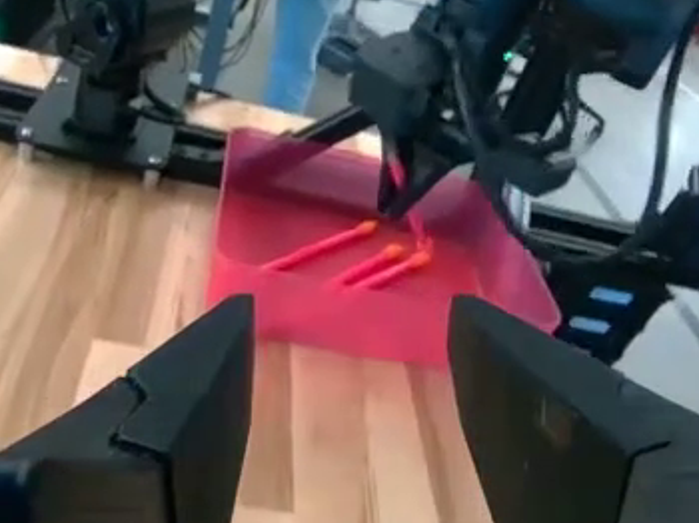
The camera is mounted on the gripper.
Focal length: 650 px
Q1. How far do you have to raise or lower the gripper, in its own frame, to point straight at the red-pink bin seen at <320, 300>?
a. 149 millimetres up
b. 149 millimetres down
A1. b

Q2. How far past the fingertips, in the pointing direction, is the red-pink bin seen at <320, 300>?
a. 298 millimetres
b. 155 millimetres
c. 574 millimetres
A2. a

